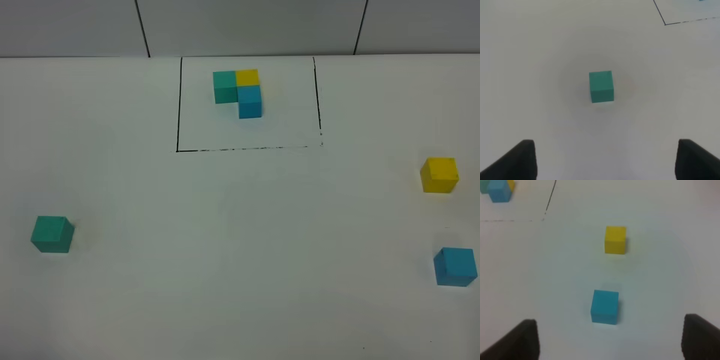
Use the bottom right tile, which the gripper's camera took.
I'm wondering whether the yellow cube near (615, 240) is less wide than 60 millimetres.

Yes.

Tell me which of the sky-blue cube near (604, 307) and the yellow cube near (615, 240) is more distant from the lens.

yellow cube

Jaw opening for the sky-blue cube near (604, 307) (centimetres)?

4.0

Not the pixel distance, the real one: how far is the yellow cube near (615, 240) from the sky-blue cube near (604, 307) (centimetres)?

14.5

